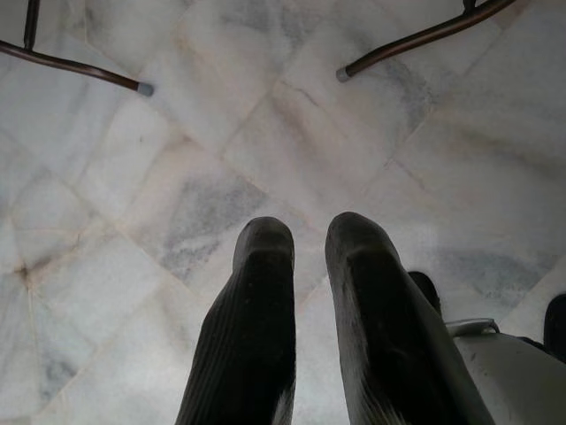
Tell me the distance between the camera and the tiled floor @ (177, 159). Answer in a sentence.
The range from the camera to the tiled floor @ (177, 159) is 71.0 centimetres.

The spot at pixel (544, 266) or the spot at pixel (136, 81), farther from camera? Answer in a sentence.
Between the spot at pixel (544, 266) and the spot at pixel (136, 81), the greater distance from the camera belongs to the spot at pixel (136, 81).

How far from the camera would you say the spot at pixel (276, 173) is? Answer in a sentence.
Along the camera's viewing axis, the spot at pixel (276, 173) is 66.3 centimetres out.

